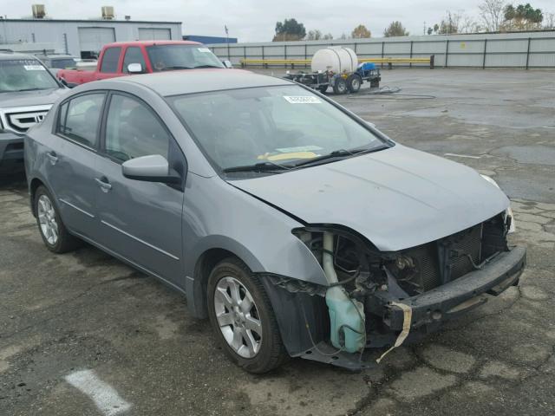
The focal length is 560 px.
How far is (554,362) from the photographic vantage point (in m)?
3.22

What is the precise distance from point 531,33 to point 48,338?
36471 millimetres

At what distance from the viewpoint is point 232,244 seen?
304cm

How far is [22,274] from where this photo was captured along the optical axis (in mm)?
4914

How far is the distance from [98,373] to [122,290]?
4.01ft

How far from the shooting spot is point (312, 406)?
2.92 meters

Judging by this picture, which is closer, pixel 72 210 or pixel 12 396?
pixel 12 396

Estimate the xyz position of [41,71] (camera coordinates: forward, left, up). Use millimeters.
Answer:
(9742, 4133, 2389)

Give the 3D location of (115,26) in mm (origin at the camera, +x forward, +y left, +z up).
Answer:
(48938, 14208, 15960)

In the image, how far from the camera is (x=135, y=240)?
394cm

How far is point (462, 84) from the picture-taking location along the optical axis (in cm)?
2419

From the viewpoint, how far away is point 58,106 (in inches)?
204

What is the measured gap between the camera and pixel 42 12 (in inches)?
1868

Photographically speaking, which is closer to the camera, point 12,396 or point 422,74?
point 12,396

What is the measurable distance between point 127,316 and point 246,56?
155 ft

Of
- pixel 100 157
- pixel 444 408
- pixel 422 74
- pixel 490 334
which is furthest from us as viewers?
pixel 422 74

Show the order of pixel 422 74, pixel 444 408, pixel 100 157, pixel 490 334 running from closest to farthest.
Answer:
pixel 444 408, pixel 490 334, pixel 100 157, pixel 422 74

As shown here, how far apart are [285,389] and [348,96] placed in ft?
63.7

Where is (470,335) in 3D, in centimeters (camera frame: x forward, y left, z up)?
(355, -123, -82)

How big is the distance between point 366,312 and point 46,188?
3.56 meters

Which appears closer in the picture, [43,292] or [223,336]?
[223,336]

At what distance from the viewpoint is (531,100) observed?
55.5ft

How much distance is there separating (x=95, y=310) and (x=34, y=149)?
2.00m
